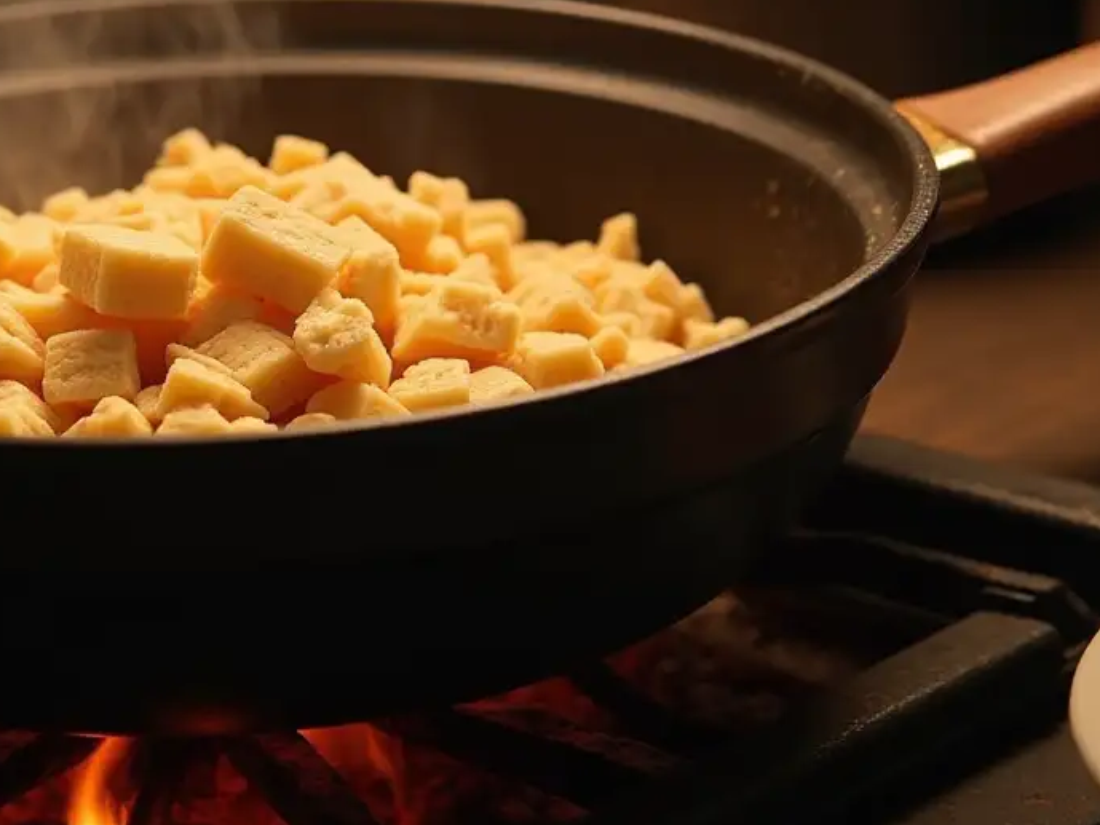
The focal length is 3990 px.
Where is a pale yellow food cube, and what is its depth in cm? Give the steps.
Position in the image: (272, 251)
Opposite edges: (211, 235), (339, 268)
Span in pixels = √((339 - 211)² + (268 - 235)²) = 132 px
Actual span ≈ 2.7 cm
Depth = focal length · actual span / span in pixels = 3990 · 2.7 / 132 = 81.6 cm
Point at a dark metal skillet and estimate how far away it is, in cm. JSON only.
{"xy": [272, 517], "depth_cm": 71.2}
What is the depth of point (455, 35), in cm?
97.0
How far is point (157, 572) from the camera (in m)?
0.716
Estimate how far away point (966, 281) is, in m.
1.135
